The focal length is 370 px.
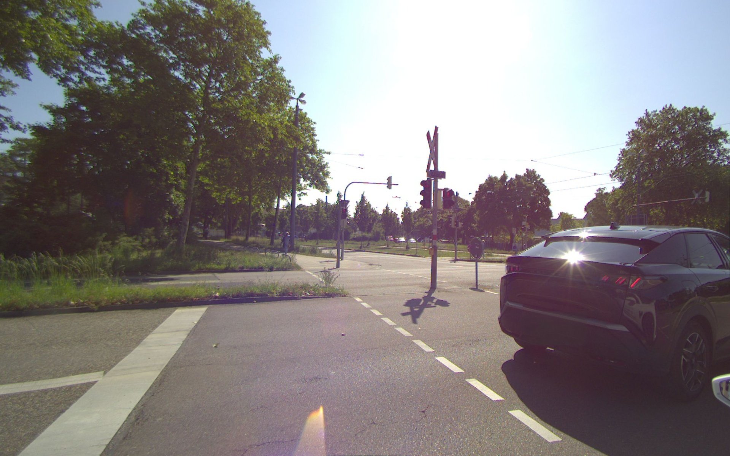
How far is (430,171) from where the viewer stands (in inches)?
423

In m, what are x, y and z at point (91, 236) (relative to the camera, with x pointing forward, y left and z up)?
(19.06, 14.08, -0.27)

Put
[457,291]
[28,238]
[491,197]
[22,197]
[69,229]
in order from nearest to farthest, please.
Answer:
[457,291] → [28,238] → [69,229] → [22,197] → [491,197]

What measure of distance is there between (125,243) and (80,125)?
10963 millimetres

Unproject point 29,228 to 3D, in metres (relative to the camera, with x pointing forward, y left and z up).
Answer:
(17.19, 15.54, 0.09)

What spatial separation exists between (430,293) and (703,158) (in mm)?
57593

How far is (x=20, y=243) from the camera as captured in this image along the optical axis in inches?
654

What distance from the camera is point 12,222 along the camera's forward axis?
64.3ft

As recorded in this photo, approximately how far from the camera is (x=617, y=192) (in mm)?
49516

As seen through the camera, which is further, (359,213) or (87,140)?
(359,213)

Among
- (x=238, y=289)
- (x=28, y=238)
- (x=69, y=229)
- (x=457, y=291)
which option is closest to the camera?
(x=238, y=289)

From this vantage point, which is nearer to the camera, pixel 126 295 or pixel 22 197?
pixel 126 295

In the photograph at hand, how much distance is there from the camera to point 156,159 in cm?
2382

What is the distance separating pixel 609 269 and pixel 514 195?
57602mm

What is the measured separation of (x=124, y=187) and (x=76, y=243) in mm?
5007

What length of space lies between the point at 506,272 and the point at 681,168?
55792mm

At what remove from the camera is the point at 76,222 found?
2029 centimetres

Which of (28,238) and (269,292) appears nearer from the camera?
(269,292)

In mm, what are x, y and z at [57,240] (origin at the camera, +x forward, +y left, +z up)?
(17925, 14872, -433)

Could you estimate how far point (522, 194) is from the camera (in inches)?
2246

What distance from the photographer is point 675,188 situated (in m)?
42.0

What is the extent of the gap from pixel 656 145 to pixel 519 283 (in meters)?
55.0

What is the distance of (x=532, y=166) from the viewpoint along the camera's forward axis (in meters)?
62.0
